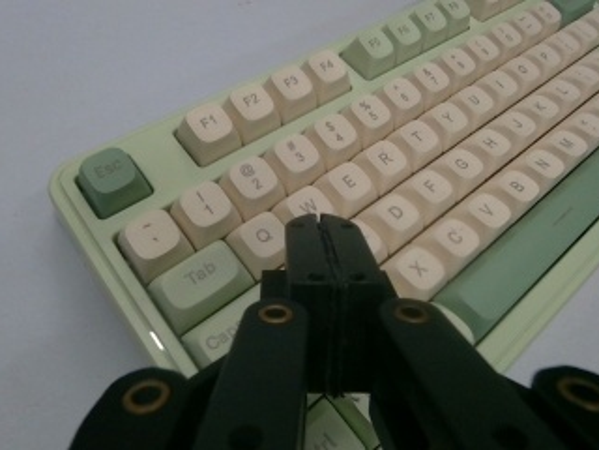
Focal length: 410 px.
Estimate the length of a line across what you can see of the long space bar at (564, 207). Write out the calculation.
Actual size ~ 1.7 cm
Edge pixels: (551, 194), (585, 228)
Apparent size = sqrt((585 - 551)**2 + (228 - 194)**2) = 48 px
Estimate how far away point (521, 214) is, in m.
0.15
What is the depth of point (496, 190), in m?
0.15
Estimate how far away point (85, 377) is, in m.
0.13
